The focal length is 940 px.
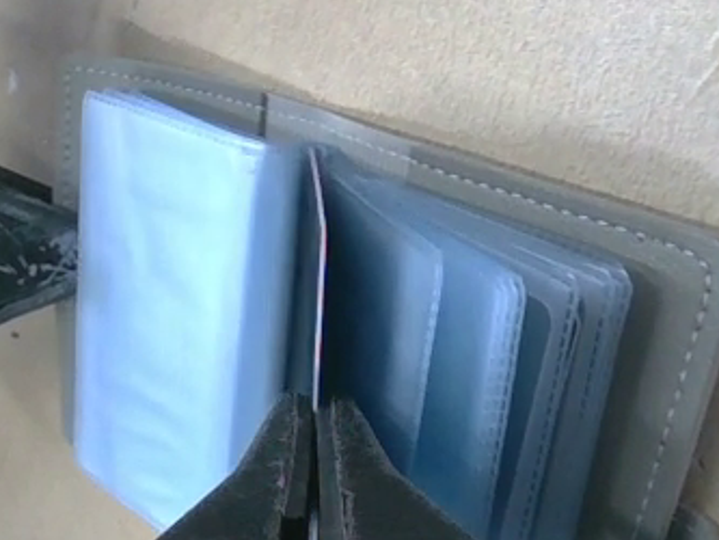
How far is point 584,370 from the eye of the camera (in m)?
0.139

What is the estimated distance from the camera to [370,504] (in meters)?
0.095

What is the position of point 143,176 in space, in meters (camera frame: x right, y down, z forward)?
(-0.043, -0.019, 0.188)

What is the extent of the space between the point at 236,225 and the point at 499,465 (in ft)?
0.219

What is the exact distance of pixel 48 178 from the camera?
258 mm

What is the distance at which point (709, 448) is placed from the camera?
13.6cm

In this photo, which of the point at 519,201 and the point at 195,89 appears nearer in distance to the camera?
the point at 519,201

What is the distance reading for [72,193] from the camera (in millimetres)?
228

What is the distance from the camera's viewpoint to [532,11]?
0.146 m

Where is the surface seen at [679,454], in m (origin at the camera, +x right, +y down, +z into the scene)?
(0.047, 0.027, 0.139)

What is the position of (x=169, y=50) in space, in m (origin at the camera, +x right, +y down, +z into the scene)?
(-0.043, -0.049, 0.211)

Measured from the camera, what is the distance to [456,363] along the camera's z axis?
0.469ft

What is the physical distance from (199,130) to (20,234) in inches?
2.33

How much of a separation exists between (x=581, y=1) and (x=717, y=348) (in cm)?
5.4

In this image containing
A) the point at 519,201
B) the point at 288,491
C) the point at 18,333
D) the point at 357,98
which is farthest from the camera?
the point at 18,333

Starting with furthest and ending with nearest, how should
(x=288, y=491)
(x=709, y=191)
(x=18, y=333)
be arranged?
(x=18, y=333)
(x=709, y=191)
(x=288, y=491)

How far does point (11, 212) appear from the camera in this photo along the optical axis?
8.17 inches

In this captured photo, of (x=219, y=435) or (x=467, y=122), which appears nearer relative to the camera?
(x=467, y=122)

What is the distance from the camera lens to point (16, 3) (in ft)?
0.836

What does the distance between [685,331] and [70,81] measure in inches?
6.68

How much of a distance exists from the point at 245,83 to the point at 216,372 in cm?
5.9

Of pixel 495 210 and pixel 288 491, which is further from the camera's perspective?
pixel 495 210

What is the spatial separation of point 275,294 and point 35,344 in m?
0.133
